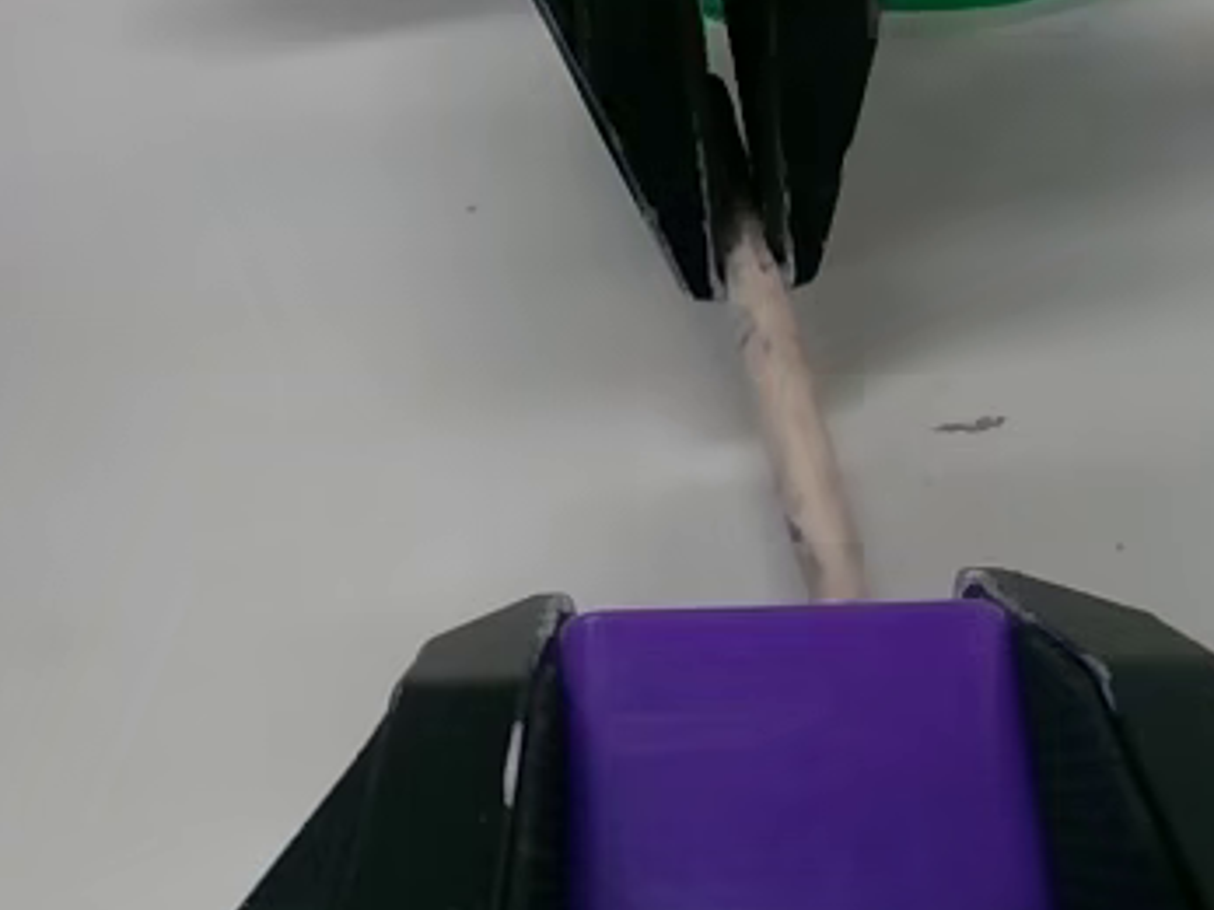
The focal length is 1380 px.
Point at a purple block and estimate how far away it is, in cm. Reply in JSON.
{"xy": [806, 848], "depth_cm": 7.7}
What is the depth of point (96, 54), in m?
0.155
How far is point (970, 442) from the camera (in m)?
0.118
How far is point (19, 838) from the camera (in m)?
0.111
